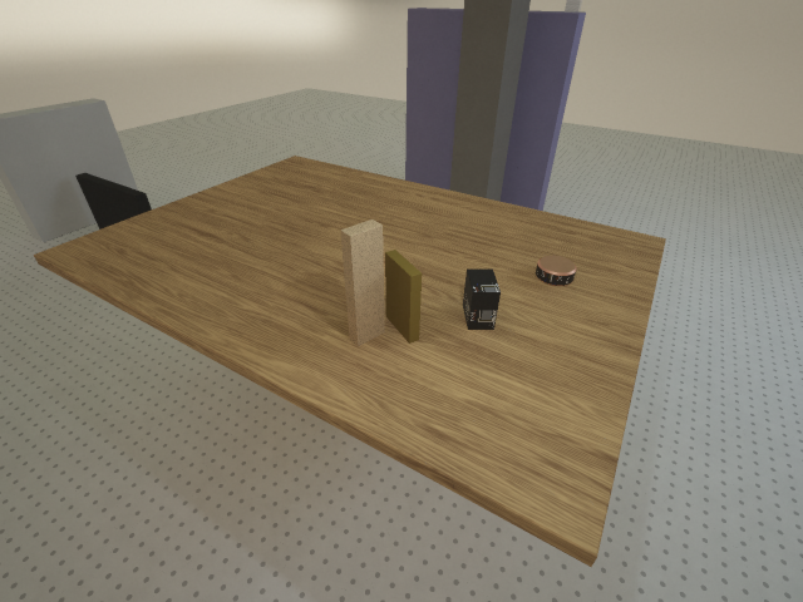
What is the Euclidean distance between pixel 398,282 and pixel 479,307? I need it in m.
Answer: 0.163
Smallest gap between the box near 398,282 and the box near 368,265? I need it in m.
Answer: 0.025
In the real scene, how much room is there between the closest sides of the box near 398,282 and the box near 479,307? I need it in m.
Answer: 0.100
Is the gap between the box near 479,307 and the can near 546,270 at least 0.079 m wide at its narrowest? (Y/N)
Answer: Y
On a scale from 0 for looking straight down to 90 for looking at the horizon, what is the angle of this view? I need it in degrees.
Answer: 54
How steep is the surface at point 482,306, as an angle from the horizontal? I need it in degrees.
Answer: 90
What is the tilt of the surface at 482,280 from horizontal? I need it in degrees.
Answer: 0
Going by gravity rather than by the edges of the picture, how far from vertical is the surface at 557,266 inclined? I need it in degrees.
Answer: 89
